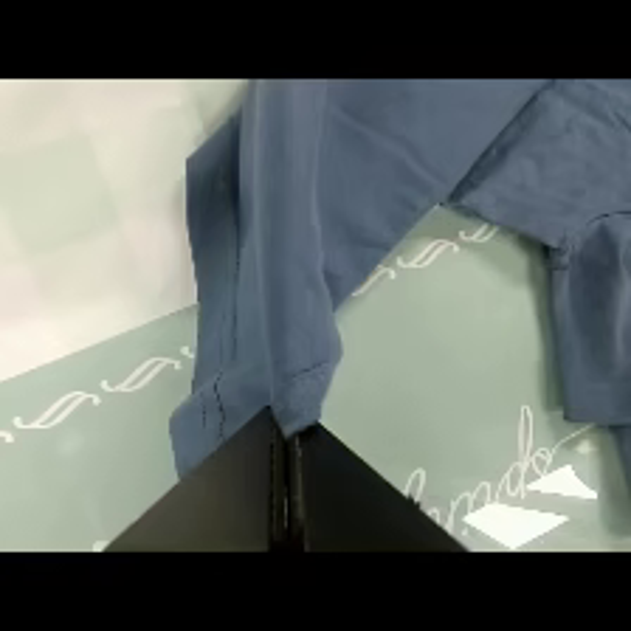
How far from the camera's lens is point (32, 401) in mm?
259

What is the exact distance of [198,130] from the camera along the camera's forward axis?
27.5 cm

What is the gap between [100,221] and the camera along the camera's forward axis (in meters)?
0.26

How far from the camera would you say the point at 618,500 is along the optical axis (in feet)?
1.16

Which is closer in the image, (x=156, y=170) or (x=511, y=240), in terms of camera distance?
(x=156, y=170)

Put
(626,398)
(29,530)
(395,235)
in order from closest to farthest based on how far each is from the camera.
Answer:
(29,530)
(395,235)
(626,398)

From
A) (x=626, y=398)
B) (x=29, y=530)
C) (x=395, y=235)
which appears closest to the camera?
(x=29, y=530)

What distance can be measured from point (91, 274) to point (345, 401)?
0.12m

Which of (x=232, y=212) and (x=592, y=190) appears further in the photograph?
(x=592, y=190)

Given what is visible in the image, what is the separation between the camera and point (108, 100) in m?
0.26

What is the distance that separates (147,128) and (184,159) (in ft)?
0.06

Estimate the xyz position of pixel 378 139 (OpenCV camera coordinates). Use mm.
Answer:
(36, -79, 284)

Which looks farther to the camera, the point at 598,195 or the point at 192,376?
the point at 598,195

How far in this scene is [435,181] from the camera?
296mm

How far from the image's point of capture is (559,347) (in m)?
0.33

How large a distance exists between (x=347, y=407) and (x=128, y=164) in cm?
13.9

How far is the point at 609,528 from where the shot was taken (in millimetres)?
354

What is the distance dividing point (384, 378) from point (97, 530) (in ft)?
0.45

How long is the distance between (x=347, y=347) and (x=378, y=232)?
5.3cm

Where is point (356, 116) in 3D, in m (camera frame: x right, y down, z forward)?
(0.026, -0.087, 0.279)

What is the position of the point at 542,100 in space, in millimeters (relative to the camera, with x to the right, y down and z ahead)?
(115, -105, 314)

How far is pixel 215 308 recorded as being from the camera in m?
0.27
